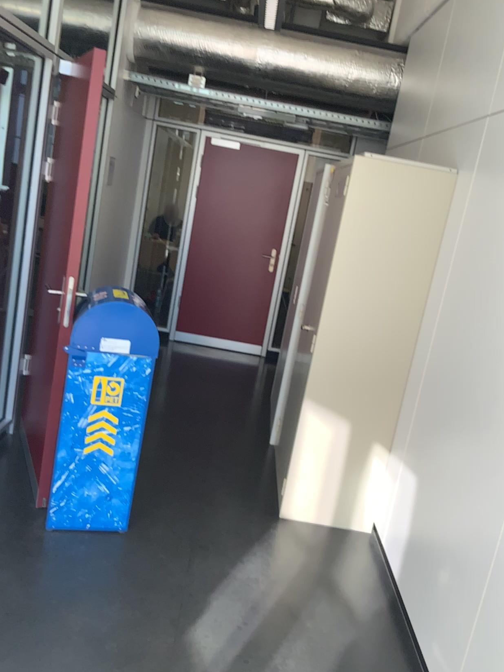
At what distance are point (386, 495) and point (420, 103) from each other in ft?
8.11

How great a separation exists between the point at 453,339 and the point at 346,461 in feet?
3.33

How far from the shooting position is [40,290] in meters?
3.34

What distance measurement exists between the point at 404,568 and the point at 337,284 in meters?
1.35

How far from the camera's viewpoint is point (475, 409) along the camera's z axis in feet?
7.79

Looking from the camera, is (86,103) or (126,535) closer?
(86,103)

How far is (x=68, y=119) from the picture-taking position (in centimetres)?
296

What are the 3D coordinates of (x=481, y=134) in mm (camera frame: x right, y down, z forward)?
(1002, -880, 2844)

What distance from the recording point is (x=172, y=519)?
326cm

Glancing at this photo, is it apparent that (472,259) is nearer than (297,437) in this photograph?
Yes

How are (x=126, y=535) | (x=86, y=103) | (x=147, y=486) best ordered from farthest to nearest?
(x=147, y=486)
(x=126, y=535)
(x=86, y=103)

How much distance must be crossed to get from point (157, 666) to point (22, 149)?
8.62 ft

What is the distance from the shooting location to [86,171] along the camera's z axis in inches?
112

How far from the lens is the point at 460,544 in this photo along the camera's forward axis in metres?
2.28

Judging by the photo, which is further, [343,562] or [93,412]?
[343,562]

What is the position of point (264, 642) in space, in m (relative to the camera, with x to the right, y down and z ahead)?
(0.05, 1.16, 2.49)

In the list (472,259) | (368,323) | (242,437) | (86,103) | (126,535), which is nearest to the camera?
(472,259)

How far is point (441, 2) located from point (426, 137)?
83cm

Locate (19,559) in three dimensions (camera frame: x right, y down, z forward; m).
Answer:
(-0.96, 0.92, 2.72)

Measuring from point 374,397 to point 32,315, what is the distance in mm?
1815

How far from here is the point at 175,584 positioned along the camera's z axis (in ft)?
9.01

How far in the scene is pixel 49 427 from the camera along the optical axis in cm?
311

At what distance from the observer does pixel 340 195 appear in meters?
3.96
